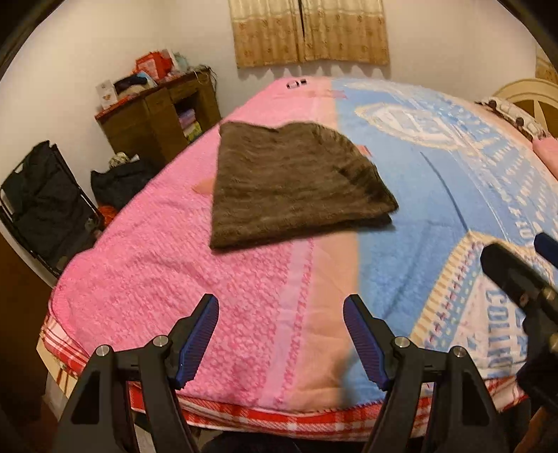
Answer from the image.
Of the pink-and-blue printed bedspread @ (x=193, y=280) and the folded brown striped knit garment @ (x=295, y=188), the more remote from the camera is the folded brown striped knit garment.
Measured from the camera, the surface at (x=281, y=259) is 0.208 m away.
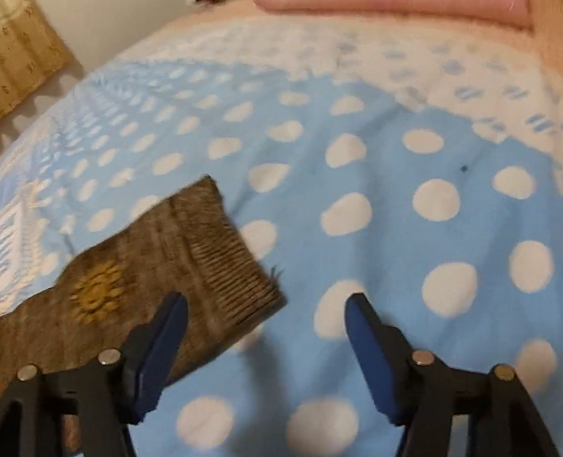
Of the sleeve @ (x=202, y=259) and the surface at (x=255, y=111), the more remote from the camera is the surface at (x=255, y=111).
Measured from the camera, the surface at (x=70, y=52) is 1.352 m away.
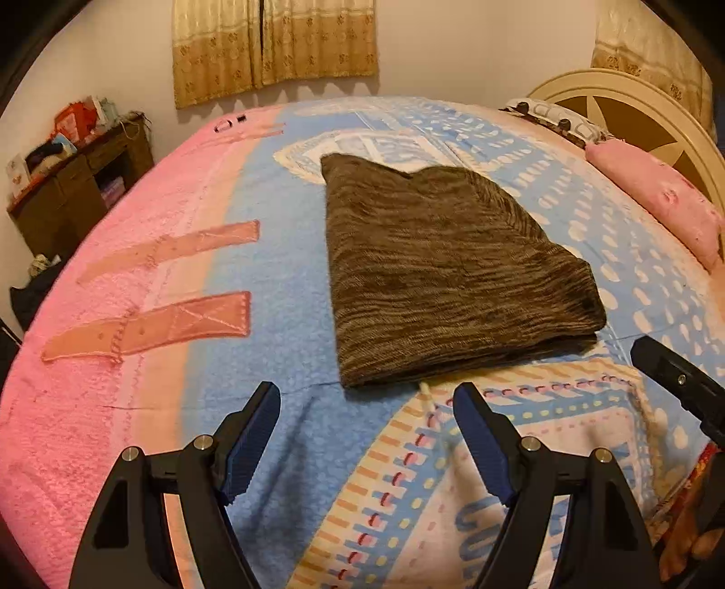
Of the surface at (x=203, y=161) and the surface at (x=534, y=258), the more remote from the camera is the surface at (x=203, y=161).
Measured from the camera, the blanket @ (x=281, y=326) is 0.190 m away.
